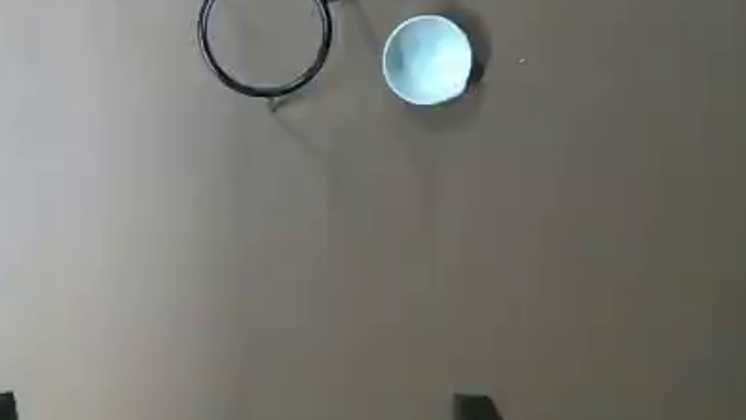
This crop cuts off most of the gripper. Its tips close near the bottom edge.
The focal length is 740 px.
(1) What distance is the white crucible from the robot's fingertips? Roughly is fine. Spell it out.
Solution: Forty-four centimetres.
